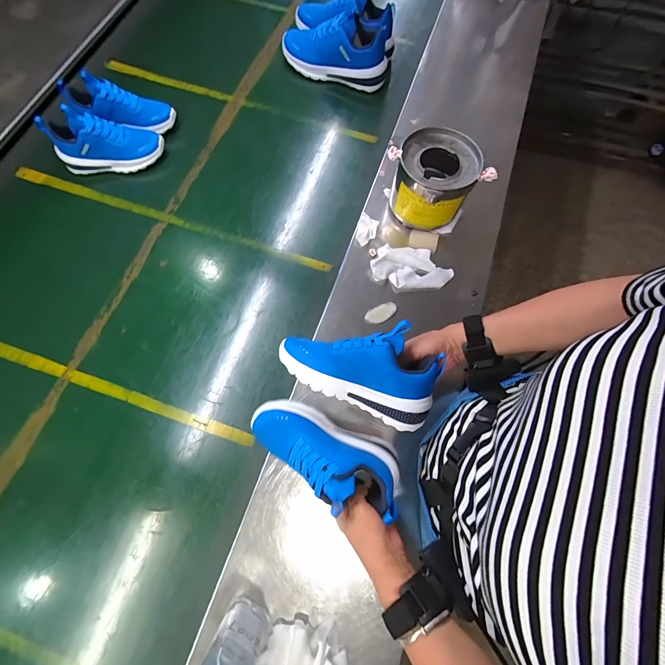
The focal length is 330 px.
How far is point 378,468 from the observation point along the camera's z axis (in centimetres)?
40.1

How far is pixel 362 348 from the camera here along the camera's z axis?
396 mm

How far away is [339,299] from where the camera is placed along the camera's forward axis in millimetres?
572

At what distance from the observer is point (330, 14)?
738 millimetres

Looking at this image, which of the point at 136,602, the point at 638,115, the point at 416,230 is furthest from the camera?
the point at 638,115

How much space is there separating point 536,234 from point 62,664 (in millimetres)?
1855

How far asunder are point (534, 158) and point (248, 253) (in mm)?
1549

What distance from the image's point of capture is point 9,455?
51.8cm

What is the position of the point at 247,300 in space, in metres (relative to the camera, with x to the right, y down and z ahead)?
(-0.159, -0.061, 0.613)

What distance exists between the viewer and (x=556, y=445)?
254 millimetres

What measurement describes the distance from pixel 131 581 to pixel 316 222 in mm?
663

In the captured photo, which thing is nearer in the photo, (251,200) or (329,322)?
(329,322)

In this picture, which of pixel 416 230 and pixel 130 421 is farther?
pixel 416 230

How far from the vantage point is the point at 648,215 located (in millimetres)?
1449

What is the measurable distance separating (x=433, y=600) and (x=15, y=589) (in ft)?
1.849

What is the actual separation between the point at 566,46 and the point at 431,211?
49.65 inches

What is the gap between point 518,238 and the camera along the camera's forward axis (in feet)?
4.719

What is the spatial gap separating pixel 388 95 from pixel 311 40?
205 millimetres

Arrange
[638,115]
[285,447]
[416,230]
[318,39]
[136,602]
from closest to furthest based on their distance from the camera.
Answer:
[285,447], [136,602], [416,230], [318,39], [638,115]

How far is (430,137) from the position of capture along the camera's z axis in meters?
0.577

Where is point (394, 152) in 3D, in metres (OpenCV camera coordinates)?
(0.103, -0.301, 0.544)

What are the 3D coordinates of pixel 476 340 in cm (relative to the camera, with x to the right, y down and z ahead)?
(17.9, 1.0, 40.7)

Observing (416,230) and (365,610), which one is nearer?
(365,610)
